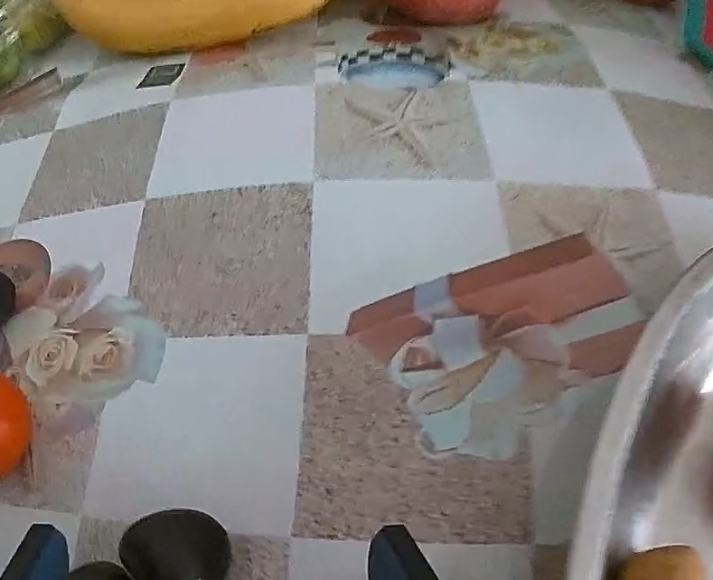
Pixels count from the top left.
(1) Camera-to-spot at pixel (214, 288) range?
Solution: Roughly 0.184 metres.
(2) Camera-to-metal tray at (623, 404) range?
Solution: Roughly 0.120 metres.
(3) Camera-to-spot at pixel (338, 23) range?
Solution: Roughly 0.272 metres.
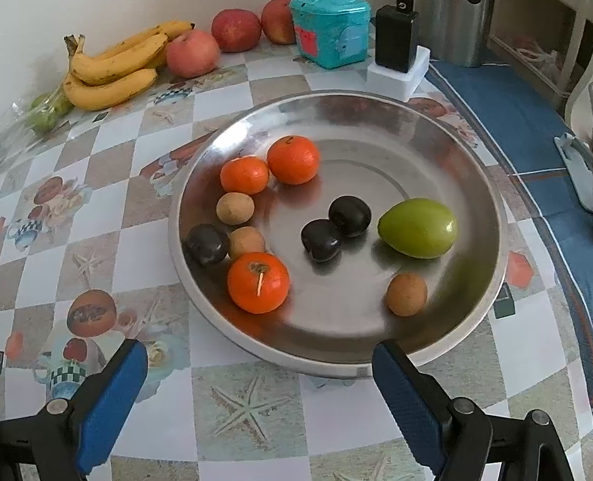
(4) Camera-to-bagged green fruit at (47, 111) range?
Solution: Roughly 0.330 metres.
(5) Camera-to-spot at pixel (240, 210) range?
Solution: Roughly 0.215 metres.
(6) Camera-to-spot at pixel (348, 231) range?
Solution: Roughly 0.201 metres.
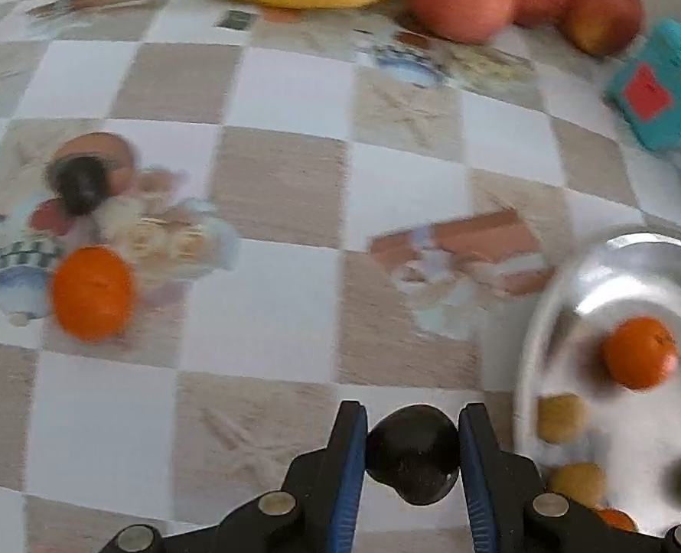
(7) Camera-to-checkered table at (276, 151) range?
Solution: Roughly 0.230 metres.
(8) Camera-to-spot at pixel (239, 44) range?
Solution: Roughly 0.255 metres.
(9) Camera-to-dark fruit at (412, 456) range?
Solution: Roughly 0.115 metres.
